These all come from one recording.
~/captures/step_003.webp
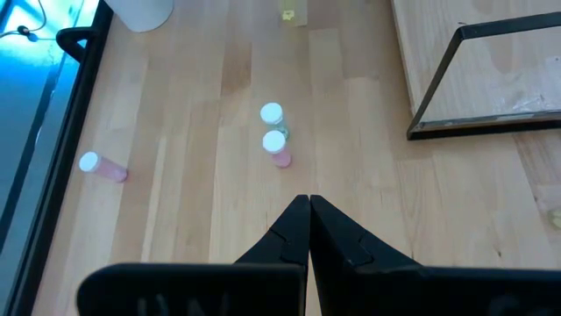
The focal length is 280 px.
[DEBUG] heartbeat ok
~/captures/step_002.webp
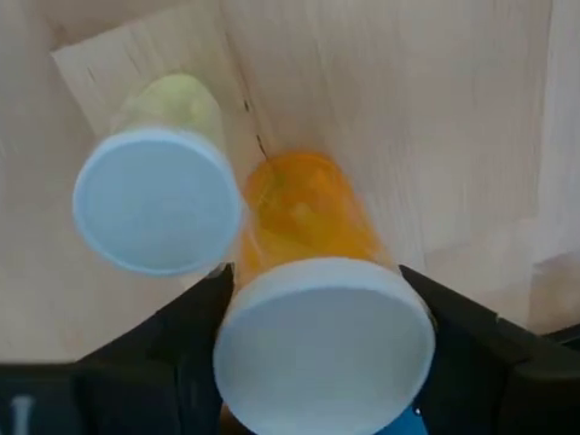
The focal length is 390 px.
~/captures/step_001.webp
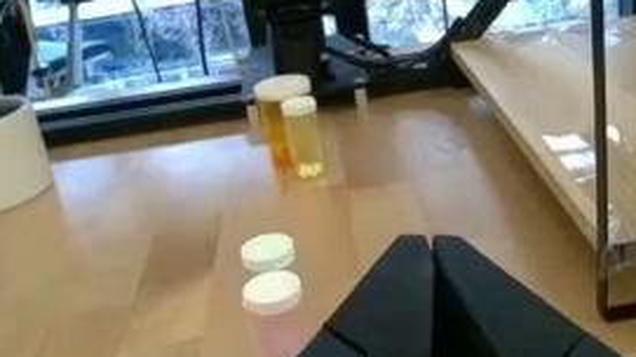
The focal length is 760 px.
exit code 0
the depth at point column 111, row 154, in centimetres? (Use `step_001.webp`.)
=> 71.9 cm
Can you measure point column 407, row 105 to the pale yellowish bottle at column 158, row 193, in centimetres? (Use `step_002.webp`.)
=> 9.2 cm
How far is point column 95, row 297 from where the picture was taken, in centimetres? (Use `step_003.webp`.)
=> 3.5 cm
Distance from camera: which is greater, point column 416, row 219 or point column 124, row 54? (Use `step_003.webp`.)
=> point column 124, row 54
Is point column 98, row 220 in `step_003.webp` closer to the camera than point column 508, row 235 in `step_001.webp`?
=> yes
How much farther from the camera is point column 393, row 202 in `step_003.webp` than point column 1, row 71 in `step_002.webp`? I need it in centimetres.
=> 23.5 cm
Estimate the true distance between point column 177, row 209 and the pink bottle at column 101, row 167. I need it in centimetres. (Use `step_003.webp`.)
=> 11.3 cm
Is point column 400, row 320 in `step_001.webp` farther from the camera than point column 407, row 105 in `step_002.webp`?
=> no
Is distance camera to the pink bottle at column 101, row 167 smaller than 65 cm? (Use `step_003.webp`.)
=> yes
